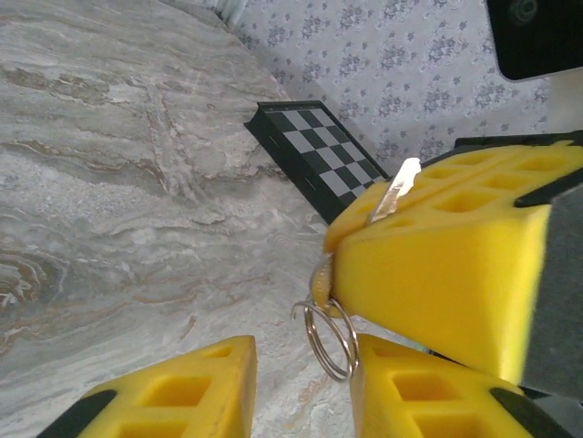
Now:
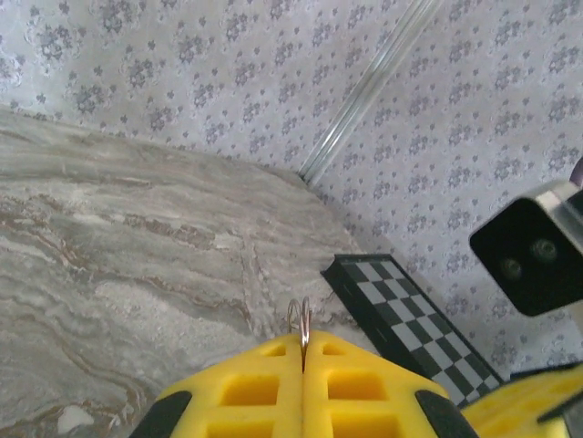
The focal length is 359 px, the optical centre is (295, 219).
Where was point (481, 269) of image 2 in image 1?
[412, 112]
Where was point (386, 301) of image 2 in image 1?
[315, 150]
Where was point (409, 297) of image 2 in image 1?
[339, 144]
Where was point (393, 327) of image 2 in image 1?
[321, 174]
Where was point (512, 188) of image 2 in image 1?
[450, 17]
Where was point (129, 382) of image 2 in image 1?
[19, 259]
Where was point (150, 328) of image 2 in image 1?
[37, 199]
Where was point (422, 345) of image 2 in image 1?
[350, 190]
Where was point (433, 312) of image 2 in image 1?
[362, 158]
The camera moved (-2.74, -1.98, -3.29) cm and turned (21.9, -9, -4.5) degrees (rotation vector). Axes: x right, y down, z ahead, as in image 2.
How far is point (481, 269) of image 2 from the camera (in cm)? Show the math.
In image 1: (412, 112)
Lens distortion: small
Without the rotation = (412, 112) rotated by (-21.9, 9, 4.5) degrees = (476, 262)
Parallax in y = 262 - 269 = -7 px, too small to triangulate
Depth ~ 69.1 cm
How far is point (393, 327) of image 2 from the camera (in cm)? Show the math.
In image 1: (321, 174)
Lens distortion: small
Without the rotation = (321, 174) rotated by (-21.9, 9, 4.5) degrees = (379, 319)
Parallax in x = 379 - 393 = -14 px
Pixels from centre = 379 - 295 = 84 px
Depth = (focal length * move right - pixels from centre * move ahead) / parallax = (359 * (-2.74) - 84 * (-3.29)) / (-14) = (-983.66 - (-276.36)) / (-14) = -707.3 / (-14) = 50.5 cm
